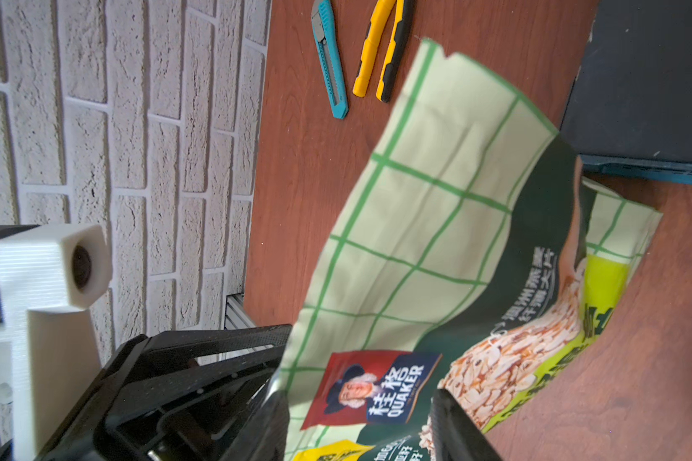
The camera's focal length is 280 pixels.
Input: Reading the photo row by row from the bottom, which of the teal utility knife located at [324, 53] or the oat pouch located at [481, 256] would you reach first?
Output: the oat pouch
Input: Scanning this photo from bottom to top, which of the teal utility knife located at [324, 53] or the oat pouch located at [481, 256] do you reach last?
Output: the teal utility knife
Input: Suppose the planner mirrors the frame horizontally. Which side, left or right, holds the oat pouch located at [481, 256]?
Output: left
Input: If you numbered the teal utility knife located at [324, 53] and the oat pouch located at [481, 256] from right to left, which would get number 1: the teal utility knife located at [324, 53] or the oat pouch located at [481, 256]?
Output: the oat pouch
